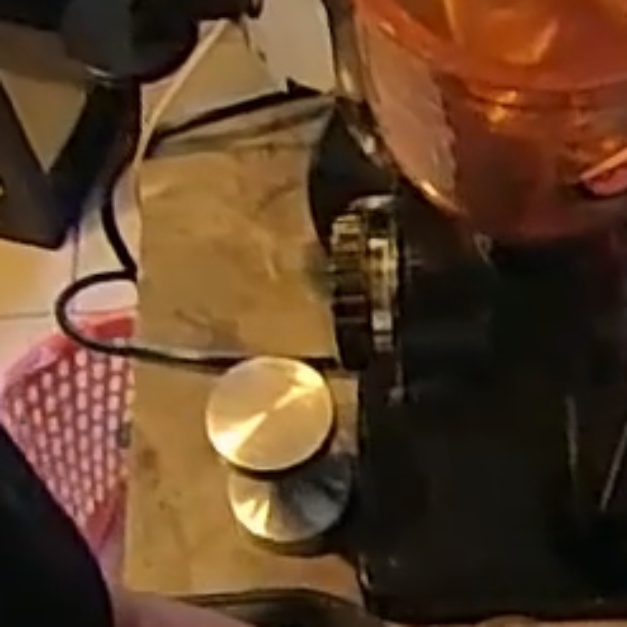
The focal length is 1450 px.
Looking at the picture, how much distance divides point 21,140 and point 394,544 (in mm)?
1143

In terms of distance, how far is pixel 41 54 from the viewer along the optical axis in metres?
1.724

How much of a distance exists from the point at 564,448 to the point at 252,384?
13.1cm

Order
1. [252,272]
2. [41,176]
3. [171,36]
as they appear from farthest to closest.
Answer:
1. [41,176]
2. [252,272]
3. [171,36]

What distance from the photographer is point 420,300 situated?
1.559ft

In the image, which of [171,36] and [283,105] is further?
[283,105]

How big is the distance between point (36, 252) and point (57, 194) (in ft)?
0.250

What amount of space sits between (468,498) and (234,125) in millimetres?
242

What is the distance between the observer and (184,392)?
0.674 meters

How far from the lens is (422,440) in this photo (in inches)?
23.46

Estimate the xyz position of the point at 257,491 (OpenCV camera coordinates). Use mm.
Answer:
(-25, 79, 642)

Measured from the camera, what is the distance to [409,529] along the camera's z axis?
60.7cm

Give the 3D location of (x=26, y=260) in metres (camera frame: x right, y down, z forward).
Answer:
(-0.326, -0.059, 1.713)

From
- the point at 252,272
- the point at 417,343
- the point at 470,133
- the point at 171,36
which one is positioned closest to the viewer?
the point at 470,133

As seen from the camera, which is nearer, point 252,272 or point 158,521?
point 158,521

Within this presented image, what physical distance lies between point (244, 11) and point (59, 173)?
44.57 inches

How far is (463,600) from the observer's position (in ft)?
2.004

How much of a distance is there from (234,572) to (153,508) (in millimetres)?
46

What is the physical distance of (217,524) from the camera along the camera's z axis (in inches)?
25.28

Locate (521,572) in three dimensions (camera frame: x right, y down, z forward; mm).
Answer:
(88, 110, 606)

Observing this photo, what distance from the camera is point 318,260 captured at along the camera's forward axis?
2.329 feet

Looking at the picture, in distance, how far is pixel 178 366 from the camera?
2.226ft
